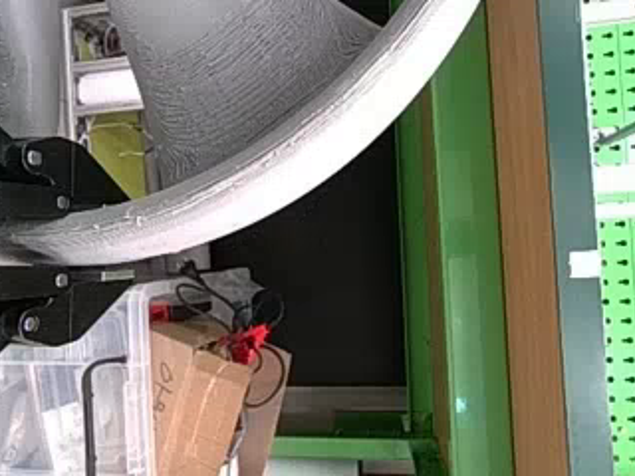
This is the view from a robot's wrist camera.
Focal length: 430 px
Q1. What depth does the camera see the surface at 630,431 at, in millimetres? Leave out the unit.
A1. 1103

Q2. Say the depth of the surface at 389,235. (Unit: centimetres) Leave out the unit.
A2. 123.5

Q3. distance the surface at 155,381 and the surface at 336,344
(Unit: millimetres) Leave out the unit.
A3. 650

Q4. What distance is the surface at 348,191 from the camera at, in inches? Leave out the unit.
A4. 49.4

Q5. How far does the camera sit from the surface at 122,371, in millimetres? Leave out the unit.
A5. 655

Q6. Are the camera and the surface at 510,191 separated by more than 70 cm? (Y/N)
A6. N

